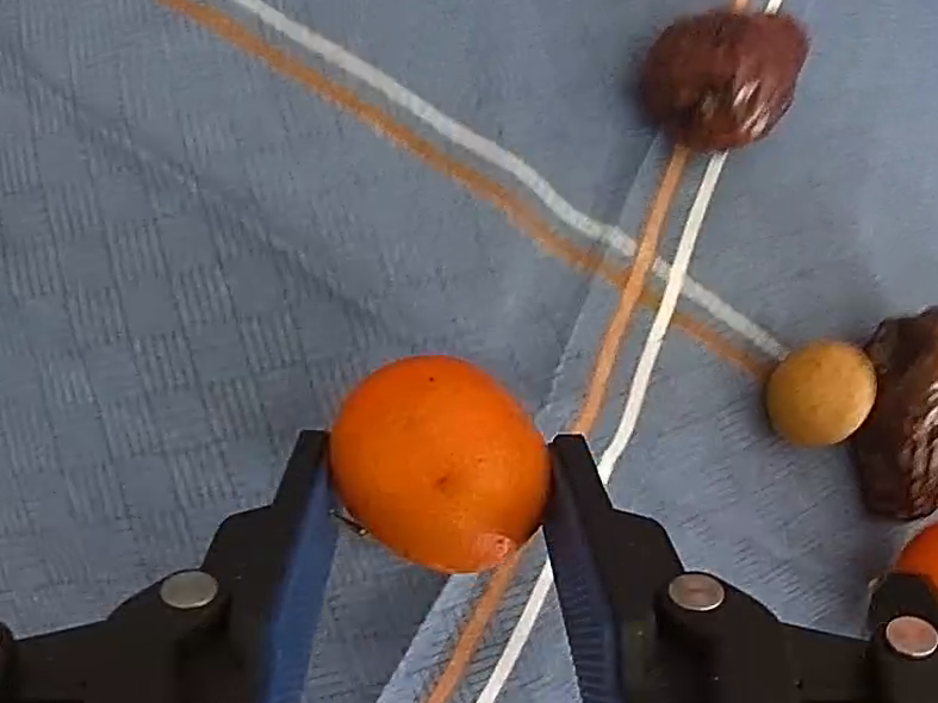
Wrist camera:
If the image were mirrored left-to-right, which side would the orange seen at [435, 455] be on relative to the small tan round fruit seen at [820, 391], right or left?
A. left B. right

B

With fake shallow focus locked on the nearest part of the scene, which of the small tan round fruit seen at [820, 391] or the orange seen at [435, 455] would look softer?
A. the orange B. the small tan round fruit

B

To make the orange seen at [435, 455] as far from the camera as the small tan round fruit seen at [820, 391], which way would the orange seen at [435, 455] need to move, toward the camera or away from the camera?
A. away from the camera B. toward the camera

A

